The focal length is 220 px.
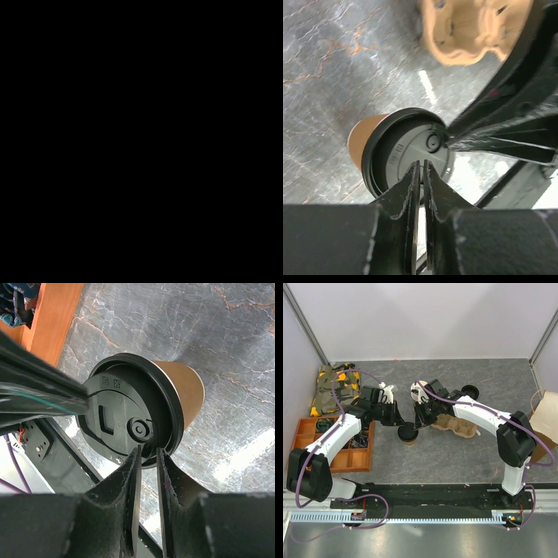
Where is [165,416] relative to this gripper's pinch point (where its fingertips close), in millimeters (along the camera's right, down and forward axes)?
(10, -23, -7)

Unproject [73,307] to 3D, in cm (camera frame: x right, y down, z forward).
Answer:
(-8.0, -14.2, 28.6)

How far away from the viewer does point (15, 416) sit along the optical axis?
124 millimetres

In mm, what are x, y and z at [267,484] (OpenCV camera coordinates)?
(130, 64, 213)

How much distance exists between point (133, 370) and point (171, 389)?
28 millimetres

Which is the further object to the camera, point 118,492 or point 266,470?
point 266,470

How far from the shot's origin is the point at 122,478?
9.4 cm

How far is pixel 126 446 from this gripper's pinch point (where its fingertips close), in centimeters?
2.0

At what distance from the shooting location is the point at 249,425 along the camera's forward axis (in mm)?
208

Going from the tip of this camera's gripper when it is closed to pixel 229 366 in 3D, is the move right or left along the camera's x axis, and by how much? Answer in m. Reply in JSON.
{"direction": "right", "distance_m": 0.078}

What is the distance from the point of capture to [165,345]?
0.234 metres

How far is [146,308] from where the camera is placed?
0.235 m

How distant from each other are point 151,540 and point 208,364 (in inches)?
10.89

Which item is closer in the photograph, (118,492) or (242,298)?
(118,492)

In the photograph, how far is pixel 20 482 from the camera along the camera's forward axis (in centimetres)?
53.6

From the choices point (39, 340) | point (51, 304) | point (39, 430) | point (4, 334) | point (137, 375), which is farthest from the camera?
point (39, 430)

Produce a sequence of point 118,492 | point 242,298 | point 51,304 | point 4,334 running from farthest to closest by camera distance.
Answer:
point 51,304 > point 242,298 > point 4,334 > point 118,492

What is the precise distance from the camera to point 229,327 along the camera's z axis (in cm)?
19.4

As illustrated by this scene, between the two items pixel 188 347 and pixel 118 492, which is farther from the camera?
pixel 188 347

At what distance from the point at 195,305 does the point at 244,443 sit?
141mm

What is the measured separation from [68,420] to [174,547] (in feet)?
1.066

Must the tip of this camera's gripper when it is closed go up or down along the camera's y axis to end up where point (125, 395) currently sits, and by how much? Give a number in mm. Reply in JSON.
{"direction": "up", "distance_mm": 37}

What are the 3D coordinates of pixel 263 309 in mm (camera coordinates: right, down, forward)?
(103, -91, 175)

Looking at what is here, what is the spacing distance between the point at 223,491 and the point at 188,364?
144 millimetres

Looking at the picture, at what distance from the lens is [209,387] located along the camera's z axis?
219 mm

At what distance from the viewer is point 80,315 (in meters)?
0.288

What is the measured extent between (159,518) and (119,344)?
0.785 ft
